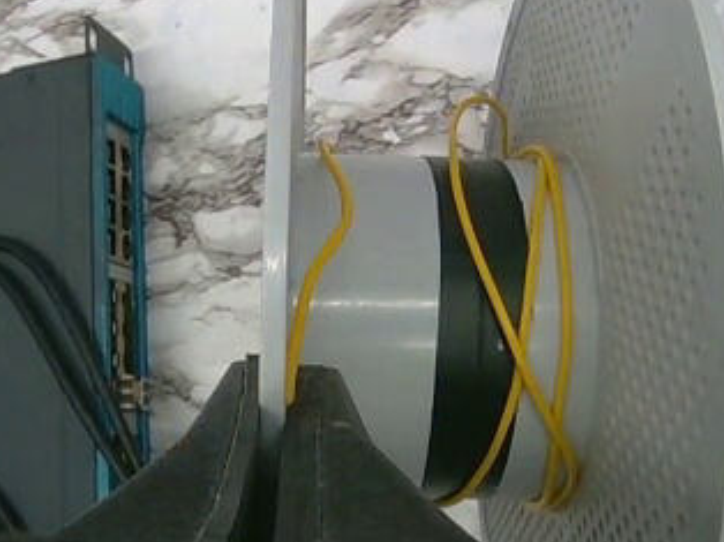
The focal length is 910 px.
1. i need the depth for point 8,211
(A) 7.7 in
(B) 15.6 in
B
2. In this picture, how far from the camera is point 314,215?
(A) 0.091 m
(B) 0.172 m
B
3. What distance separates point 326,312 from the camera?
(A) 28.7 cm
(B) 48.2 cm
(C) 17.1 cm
C
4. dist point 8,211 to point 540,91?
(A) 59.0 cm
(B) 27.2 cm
B
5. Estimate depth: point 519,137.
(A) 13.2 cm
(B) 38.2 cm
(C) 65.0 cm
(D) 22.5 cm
D
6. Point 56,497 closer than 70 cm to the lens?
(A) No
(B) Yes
B
